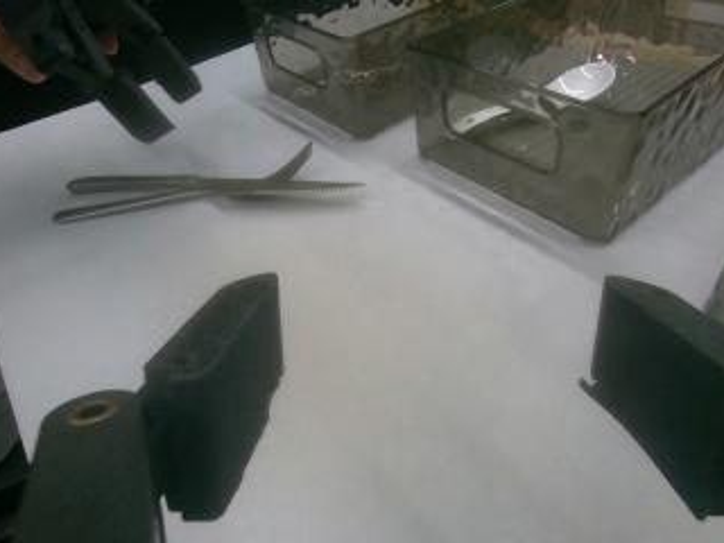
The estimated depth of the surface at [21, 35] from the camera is 26.3 cm.
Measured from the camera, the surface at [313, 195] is 33.2 cm away.
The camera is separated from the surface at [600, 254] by 25.4 cm.
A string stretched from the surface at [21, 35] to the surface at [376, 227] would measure 21.0 cm.
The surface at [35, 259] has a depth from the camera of 32.5 cm.
